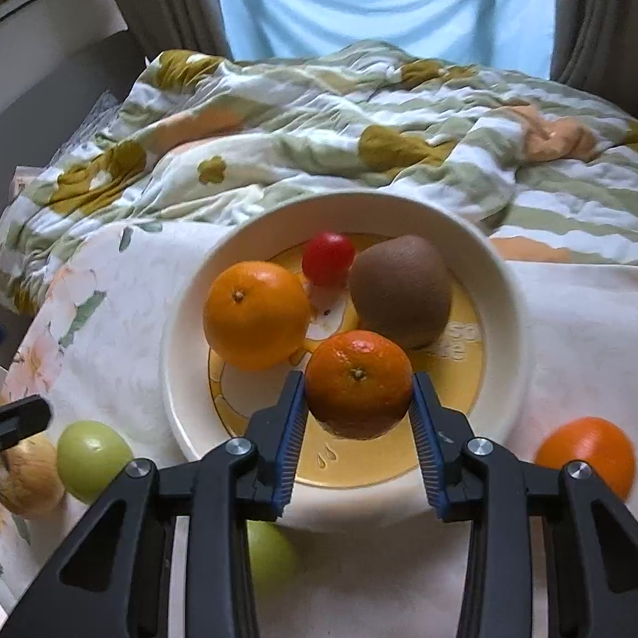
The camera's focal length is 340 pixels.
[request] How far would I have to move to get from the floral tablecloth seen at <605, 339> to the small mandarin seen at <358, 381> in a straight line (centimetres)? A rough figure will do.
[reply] approximately 18 centimetres
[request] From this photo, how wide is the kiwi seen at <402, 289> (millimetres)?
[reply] approximately 51 millimetres
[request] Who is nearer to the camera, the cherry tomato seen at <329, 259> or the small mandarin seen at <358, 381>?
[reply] the small mandarin
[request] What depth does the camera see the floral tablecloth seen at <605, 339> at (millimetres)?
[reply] approximately 176 millimetres
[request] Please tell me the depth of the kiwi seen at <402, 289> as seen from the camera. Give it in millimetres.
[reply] approximately 164 millimetres
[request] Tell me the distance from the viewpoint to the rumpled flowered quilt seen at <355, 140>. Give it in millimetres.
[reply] approximately 574 millimetres
